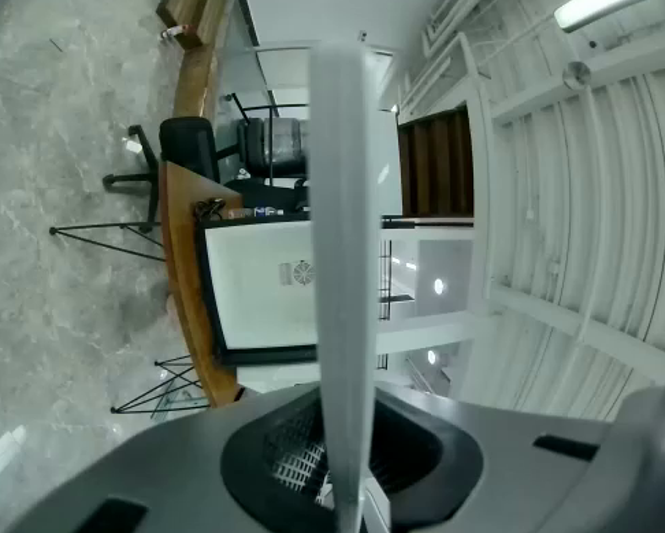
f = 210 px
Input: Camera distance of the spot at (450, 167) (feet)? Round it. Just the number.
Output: 7
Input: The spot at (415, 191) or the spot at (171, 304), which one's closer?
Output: spot at (171, 304)
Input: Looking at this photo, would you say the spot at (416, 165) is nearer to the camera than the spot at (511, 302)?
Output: No.
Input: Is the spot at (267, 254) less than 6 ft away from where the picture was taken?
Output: Yes.
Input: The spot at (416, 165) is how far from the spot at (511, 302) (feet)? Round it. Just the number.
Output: 6
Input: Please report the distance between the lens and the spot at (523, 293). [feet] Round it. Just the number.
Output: 5
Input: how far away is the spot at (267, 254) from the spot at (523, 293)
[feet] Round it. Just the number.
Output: 7
